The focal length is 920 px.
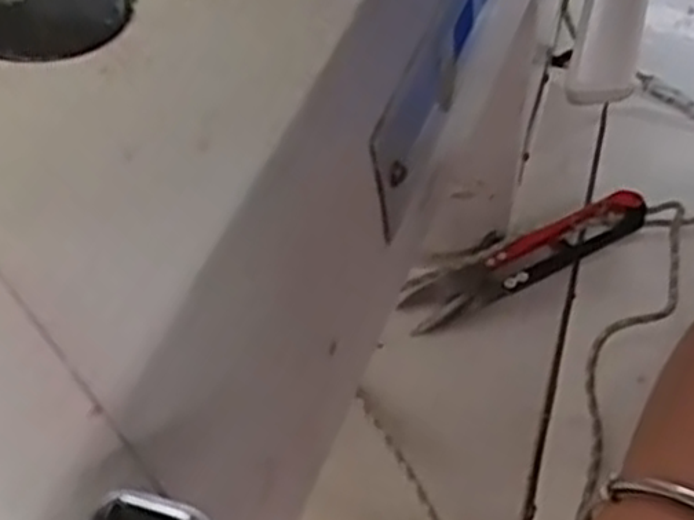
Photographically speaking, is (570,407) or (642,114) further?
(642,114)

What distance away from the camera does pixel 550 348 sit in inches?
14.03

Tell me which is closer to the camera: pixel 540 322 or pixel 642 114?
pixel 540 322

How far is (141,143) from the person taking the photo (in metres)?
0.108

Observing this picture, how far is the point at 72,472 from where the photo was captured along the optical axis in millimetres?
87

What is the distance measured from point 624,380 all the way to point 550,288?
0.047 metres

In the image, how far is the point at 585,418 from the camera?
33.5 centimetres

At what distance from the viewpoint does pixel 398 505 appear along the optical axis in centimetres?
31.2

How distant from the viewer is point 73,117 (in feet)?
0.354

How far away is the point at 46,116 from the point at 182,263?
2.5 cm

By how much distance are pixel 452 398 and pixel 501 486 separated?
3.8 cm

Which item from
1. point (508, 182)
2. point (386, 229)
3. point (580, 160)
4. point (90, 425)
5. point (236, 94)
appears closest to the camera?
point (90, 425)

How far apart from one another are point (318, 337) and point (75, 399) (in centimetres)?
5.2

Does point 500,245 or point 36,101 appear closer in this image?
point 36,101

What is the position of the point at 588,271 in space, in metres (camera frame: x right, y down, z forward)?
(0.098, 0.005, 0.380)

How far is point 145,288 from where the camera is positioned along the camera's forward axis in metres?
0.098

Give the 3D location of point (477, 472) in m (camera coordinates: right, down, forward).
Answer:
(0.045, 0.074, 0.321)

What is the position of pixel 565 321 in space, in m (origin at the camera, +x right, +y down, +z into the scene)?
(0.086, 0.024, 0.368)

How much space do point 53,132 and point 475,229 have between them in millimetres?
275

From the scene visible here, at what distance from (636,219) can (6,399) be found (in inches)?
12.71

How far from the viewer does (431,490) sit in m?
0.318

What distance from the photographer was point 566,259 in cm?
37.2

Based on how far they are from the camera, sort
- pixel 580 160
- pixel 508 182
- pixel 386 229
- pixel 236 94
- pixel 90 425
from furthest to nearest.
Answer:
pixel 580 160, pixel 508 182, pixel 386 229, pixel 236 94, pixel 90 425
